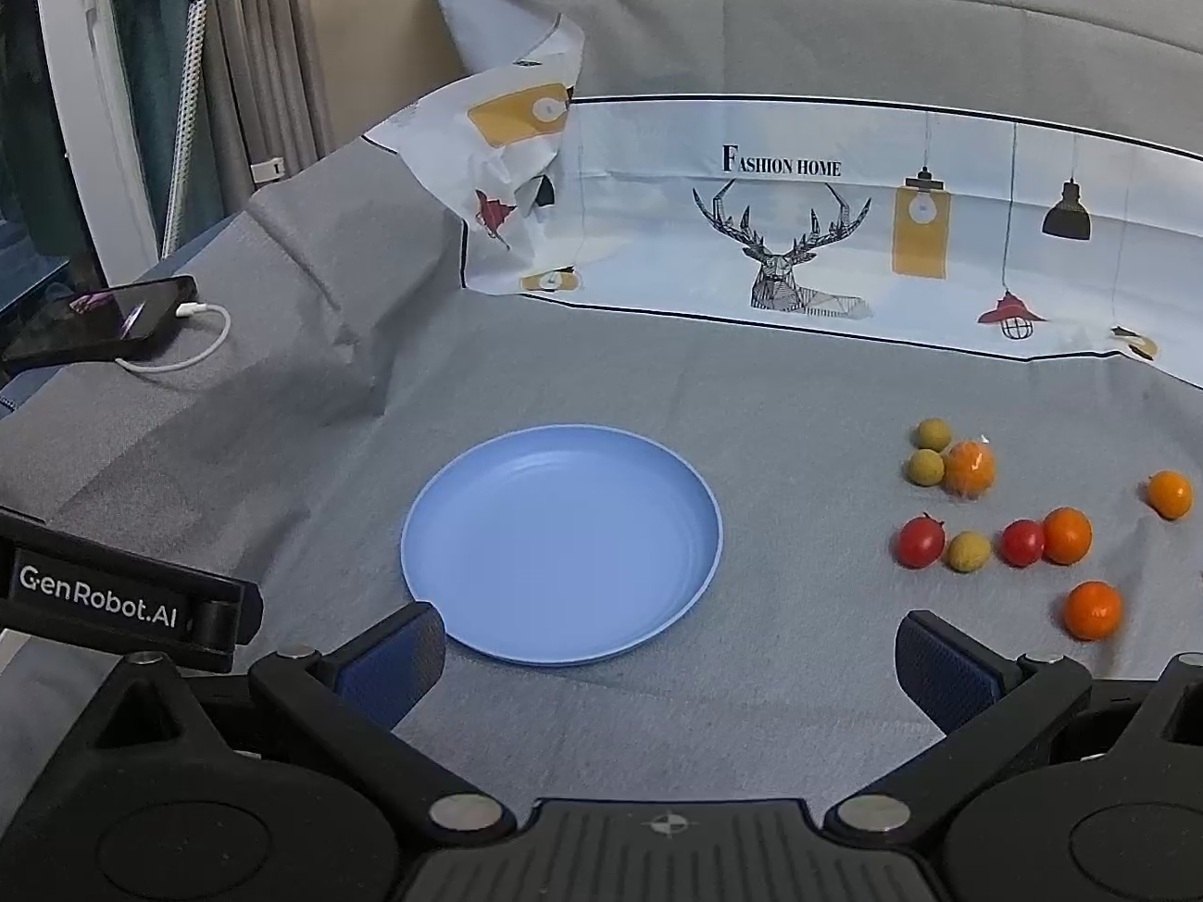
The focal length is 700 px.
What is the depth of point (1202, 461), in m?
0.471
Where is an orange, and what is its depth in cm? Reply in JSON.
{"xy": [1066, 528], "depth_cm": 40.4}
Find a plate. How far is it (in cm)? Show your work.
Location: (557, 544)
Endpoints: (401, 545), (721, 545)
Size in the image = 721 - 401 = 320 px
True size: about 19.6 cm
Depth = focal length * true size / size in the image = 700 * 19.6 / 320 = 42.9 cm
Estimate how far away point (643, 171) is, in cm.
72.3
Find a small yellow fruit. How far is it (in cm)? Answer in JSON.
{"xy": [968, 548], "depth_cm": 40.7}
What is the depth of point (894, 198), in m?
0.676
